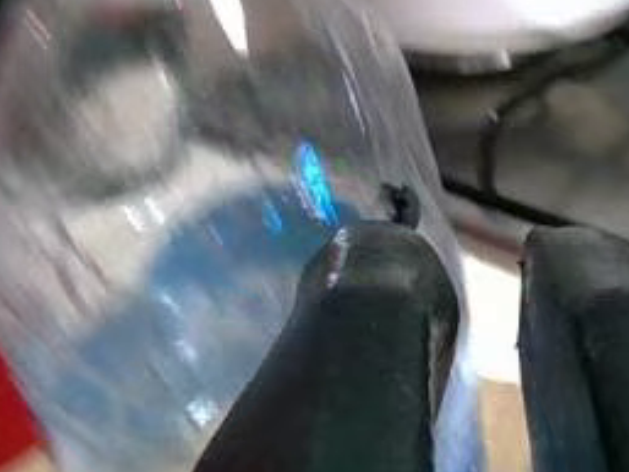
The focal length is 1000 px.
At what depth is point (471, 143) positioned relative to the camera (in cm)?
47.5

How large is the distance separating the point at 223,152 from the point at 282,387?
0.184 ft

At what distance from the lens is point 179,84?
0.12 m

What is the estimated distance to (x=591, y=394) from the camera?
6.9 cm

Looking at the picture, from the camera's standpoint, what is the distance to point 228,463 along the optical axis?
0.07 m

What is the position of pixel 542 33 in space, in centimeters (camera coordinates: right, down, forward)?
(10.2, -9.1, 44.0)

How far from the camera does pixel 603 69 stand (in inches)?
20.77

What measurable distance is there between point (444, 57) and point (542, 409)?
16.98 inches

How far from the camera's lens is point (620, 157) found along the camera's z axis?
0.45 m

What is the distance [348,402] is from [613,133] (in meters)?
0.43

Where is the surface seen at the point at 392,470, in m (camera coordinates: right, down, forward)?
(0.005, 0.014, 0.062)

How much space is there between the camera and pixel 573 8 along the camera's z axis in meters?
0.44

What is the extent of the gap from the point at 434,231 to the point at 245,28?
0.03 metres

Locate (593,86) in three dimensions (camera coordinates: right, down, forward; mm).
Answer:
(146, -78, 513)

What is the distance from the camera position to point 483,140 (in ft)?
1.55

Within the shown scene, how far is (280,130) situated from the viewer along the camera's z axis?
0.397 ft
